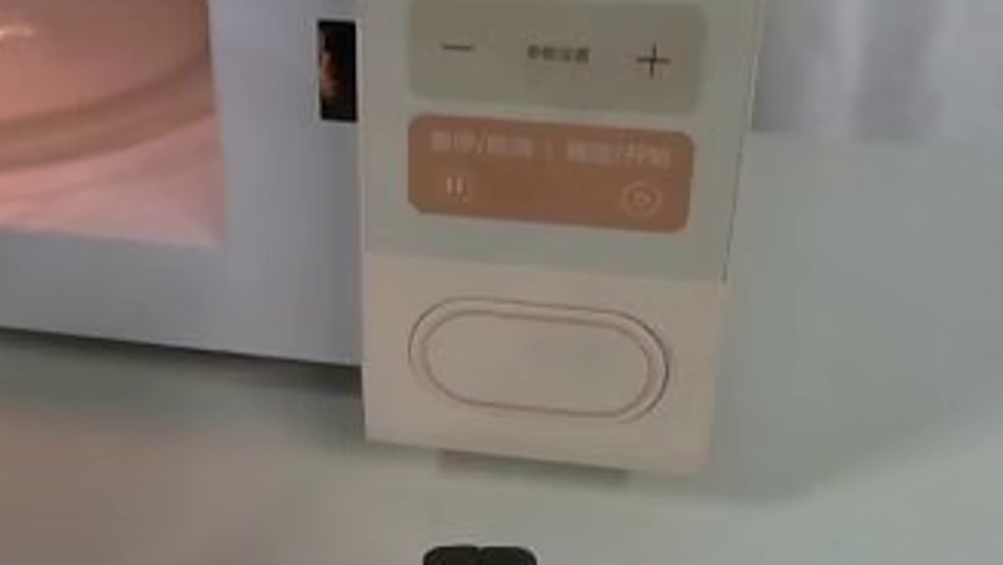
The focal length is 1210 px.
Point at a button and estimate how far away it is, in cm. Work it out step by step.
Position in the image: (550, 360)
Opposite edges: (409, 348), (665, 371)
Apparent size = √((665 - 409)² + (371 - 348)²) = 257 px
Physical size ≈ 5.7 cm
Distance = focal length × physical size / apparent size = 1210 × 5.7 / 257 = 26.8 cm
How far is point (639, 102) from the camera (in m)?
0.24
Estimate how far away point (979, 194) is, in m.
0.44
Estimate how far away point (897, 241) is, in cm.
41.0
